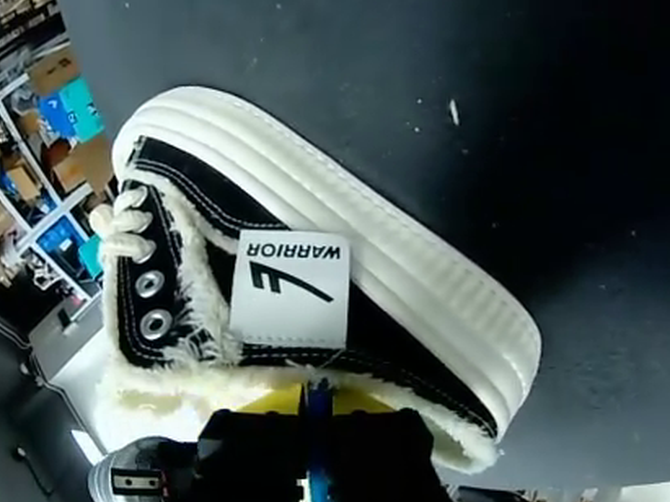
the spot at (64, 264) depth (from camera) (meters)	2.69
the spot at (374, 286)–the spot at (31, 160) distance (meters)	2.82
the spot at (374, 286) depth (meters)	0.11
the spot at (79, 344) camera depth (meters)	3.02
the spot at (41, 338) camera depth (meters)	2.96
d(the spot at (571, 411), the spot at (64, 264)) (meters)	3.84
farther target (the spot at (571, 411), the spot at (31, 160))	spot at (31, 160)
